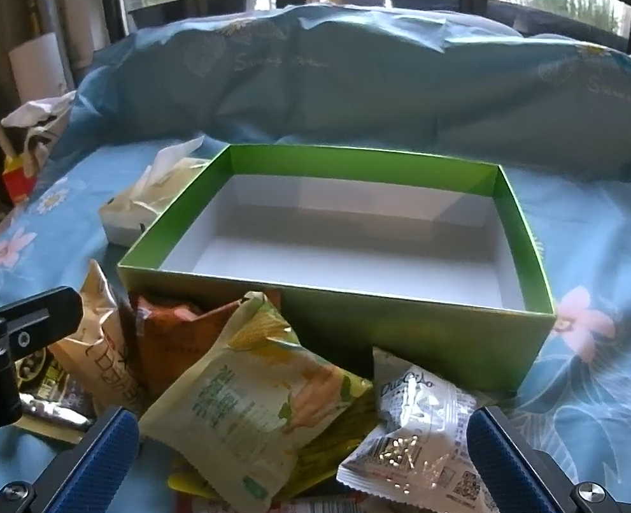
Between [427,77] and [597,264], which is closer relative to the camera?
[597,264]

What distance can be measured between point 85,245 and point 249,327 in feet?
0.935

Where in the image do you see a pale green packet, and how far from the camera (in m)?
[257, 406], 0.176 m

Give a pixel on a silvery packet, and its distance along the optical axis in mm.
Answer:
[416, 444], 153 mm

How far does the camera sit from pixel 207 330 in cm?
19.8

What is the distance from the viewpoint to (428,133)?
0.536 metres

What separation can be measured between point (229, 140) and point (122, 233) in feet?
0.822

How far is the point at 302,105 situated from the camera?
1.900ft

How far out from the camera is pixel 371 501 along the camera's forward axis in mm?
163

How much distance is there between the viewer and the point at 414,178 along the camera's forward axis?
365mm

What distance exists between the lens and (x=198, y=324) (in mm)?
198

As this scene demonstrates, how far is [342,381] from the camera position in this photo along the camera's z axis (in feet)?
0.607

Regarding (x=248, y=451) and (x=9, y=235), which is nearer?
(x=248, y=451)

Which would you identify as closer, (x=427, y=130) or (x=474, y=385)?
(x=474, y=385)

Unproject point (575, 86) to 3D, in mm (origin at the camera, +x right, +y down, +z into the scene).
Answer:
(409, -279, 482)

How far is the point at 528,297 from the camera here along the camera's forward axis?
0.758 ft

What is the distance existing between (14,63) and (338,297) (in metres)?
1.250

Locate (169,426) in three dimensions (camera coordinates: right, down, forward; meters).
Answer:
(-0.076, 0.087, 0.181)

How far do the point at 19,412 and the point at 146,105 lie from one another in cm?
69.4
